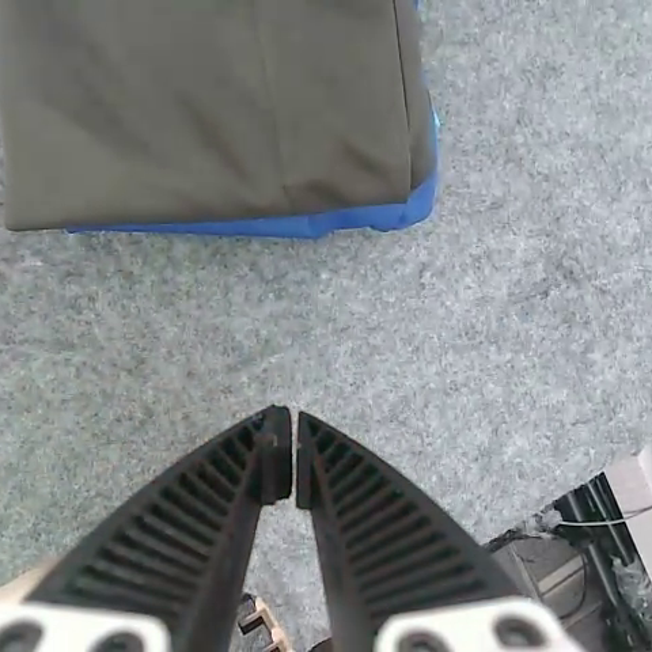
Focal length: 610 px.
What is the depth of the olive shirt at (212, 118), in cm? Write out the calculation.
True span ≈ 15.0 cm
Endpoints: (2, 118), (436, 118)
Span in pixels = 436 - 2 = 434 px
Depth = focal length · true span / span in pixels = 610 · 15.0 / 434 = 21.1 cm
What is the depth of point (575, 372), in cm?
31.4
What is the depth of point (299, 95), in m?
0.211
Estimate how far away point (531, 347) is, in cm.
30.8
